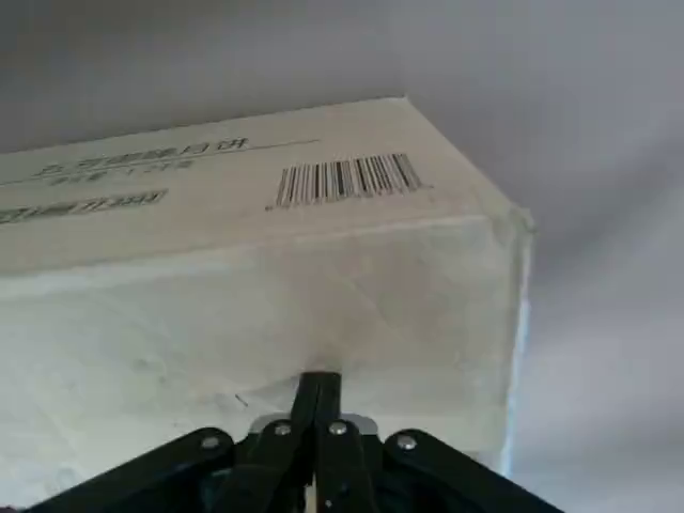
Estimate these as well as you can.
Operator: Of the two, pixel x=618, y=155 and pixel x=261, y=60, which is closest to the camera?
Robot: Pixel x=261, y=60.
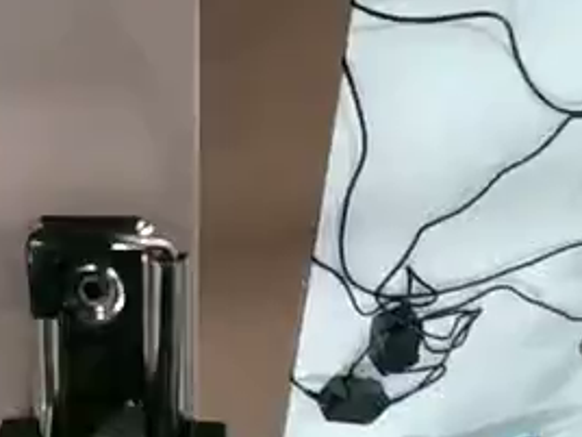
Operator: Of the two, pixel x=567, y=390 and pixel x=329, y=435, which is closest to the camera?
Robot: Pixel x=329, y=435.
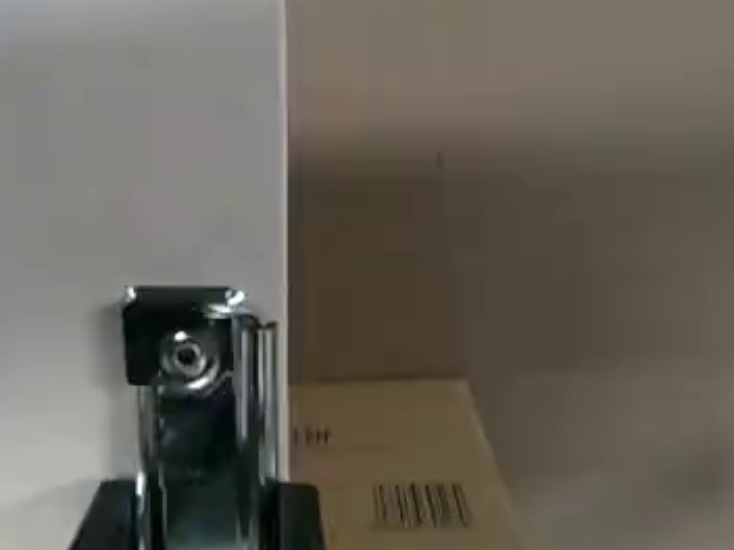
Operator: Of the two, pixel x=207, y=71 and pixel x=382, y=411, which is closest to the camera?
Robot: Pixel x=207, y=71.
